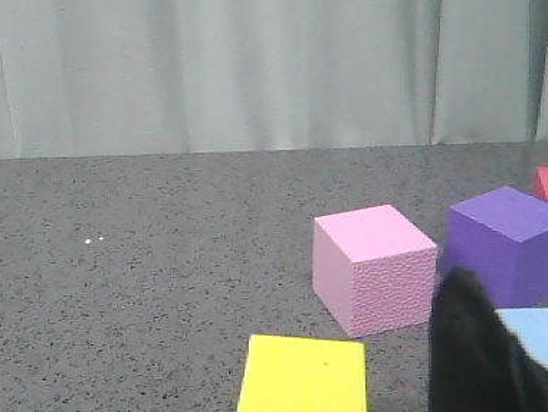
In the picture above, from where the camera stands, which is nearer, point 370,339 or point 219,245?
point 370,339

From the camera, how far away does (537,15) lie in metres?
0.715

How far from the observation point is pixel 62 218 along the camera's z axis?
0.625 meters

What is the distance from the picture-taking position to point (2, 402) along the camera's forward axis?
41.8cm

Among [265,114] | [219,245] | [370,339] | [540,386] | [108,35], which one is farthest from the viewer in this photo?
[265,114]

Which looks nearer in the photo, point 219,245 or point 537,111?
point 219,245

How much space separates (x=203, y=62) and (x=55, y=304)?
31.7cm

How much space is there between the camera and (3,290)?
20.58 inches

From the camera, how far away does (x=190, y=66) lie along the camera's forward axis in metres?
0.719

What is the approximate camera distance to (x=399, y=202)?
2.139 ft

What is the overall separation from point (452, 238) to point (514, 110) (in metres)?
0.296

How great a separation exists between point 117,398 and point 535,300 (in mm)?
294

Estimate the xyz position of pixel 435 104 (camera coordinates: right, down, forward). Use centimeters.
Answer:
(16.7, -10.6, 74.9)

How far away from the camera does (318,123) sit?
75.6 centimetres

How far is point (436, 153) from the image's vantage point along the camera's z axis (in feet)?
2.464

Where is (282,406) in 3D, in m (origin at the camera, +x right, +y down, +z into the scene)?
(0.004, 0.094, 0.331)

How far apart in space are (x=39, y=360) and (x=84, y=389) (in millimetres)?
44

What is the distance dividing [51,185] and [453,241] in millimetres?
389

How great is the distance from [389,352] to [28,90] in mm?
464

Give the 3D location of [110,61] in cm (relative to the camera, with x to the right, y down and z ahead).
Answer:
(-16.7, -14.7, 70.8)

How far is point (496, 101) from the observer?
0.752 meters

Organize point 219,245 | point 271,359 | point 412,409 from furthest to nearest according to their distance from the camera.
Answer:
point 219,245 > point 412,409 > point 271,359

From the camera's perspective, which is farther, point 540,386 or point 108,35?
point 108,35
